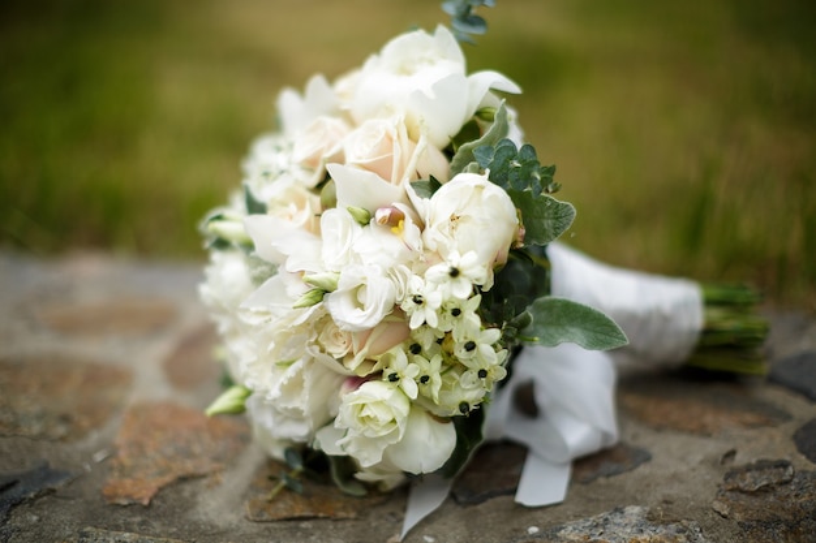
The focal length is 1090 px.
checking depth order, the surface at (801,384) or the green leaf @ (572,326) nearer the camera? green leaf @ (572,326)
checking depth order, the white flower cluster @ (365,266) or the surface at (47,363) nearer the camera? white flower cluster @ (365,266)
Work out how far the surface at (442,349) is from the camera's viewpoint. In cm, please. 60.9
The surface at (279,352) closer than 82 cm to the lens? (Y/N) Y
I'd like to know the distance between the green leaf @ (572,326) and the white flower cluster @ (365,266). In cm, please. 12.9
